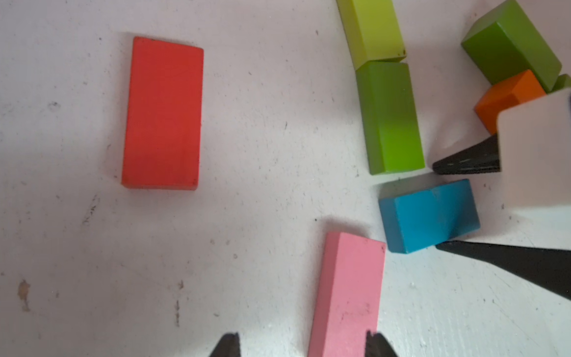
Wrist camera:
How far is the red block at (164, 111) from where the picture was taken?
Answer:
14.2 cm
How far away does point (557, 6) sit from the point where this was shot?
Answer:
28.0 cm
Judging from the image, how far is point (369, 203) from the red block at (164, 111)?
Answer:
11.7 cm
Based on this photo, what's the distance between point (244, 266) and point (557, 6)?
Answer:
34.4 cm
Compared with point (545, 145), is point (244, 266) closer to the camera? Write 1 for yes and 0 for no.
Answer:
0
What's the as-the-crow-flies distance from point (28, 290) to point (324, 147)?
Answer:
14.2 cm
